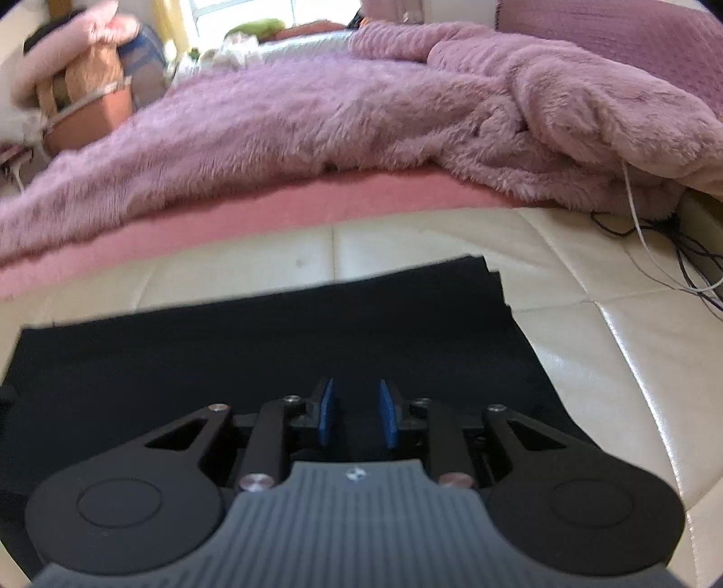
distance camera the point at [482, 388]
Roughly 0.155 meters.
distance camera the point at [95, 337]
Roughly 0.199 meters.
distance camera the point at [309, 126]
Roughly 0.354 meters.
